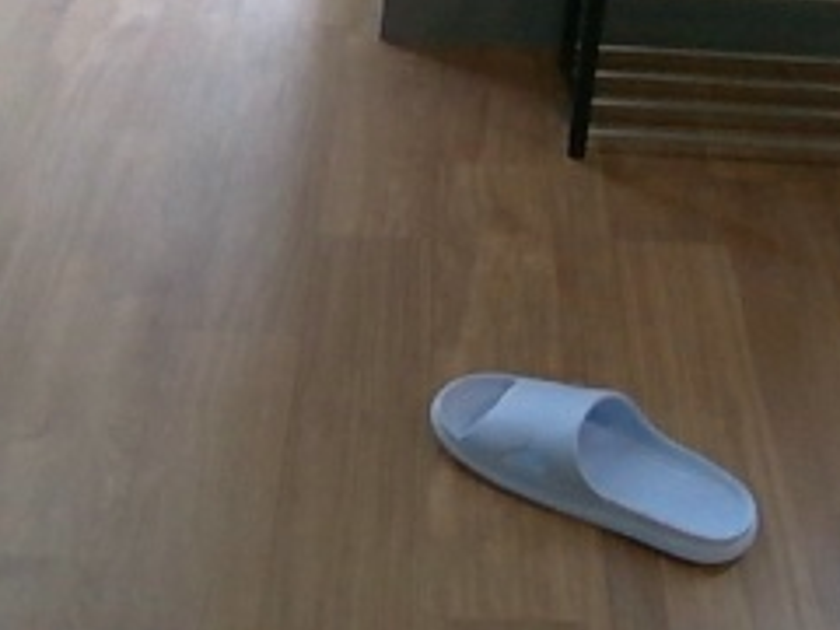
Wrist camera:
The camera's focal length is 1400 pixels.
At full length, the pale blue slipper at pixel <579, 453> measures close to 20 cm.
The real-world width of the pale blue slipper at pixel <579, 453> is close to 8 cm.
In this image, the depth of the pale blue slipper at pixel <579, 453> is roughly 82 cm.
